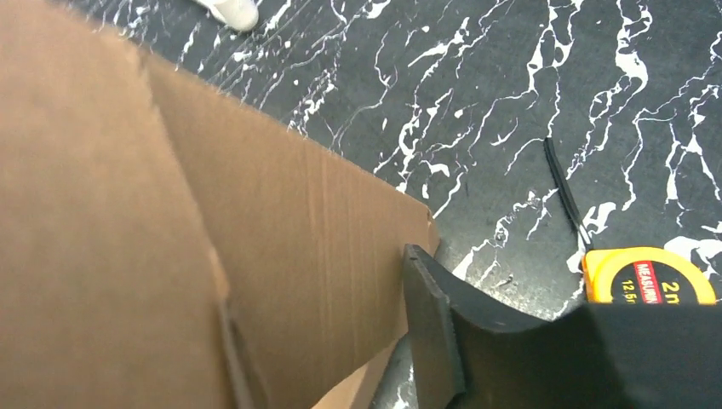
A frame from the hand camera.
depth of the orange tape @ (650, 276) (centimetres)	20.2
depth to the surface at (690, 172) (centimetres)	22.9
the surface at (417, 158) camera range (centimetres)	28.7
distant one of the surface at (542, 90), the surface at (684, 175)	surface at (542, 90)
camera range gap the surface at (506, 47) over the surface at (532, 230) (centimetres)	4.5
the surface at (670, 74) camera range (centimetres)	25.0
